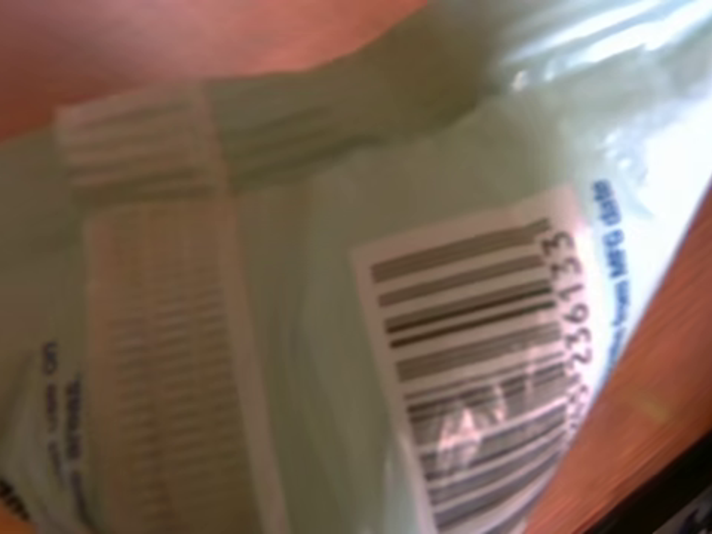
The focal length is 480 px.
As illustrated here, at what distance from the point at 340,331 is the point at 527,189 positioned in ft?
0.092

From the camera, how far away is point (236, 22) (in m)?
0.155

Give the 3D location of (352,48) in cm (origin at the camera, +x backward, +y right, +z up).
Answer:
(-17.3, -0.1, 7.9)

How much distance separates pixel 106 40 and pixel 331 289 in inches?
5.29

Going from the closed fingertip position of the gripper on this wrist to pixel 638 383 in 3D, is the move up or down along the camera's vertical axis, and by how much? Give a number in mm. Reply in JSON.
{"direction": "down", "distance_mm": 43}

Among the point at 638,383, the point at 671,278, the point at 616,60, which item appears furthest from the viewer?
the point at 638,383

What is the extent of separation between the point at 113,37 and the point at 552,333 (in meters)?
0.151

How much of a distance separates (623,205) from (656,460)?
15.50 inches

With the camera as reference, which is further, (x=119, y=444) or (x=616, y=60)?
(x=616, y=60)

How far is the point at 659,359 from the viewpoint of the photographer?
328mm

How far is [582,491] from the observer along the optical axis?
341 millimetres

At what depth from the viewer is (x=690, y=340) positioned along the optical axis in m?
0.337

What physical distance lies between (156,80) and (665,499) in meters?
0.432

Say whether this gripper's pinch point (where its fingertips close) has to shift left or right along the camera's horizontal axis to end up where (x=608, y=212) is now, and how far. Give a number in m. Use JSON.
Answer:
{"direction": "right", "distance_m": 0.036}

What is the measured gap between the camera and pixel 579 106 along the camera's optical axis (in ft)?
0.221

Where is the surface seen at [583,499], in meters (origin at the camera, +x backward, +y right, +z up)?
(-0.345, 0.161, -0.164)

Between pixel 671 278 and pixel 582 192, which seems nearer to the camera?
pixel 582 192

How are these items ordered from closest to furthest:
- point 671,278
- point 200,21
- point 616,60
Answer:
1. point 616,60
2. point 200,21
3. point 671,278

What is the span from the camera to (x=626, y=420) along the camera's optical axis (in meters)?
0.335

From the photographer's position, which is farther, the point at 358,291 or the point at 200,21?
the point at 200,21

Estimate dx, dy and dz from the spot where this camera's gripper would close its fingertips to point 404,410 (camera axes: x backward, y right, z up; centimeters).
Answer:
(4.5, 1.0, 1.9)

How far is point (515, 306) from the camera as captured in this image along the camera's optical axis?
5.2 centimetres

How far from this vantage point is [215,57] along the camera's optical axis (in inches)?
6.14

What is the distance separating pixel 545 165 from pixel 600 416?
31.2 cm

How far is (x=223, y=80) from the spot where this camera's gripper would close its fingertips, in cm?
12.0

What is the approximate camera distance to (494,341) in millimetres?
52

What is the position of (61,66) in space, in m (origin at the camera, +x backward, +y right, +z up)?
(-0.139, -0.088, 0.060)
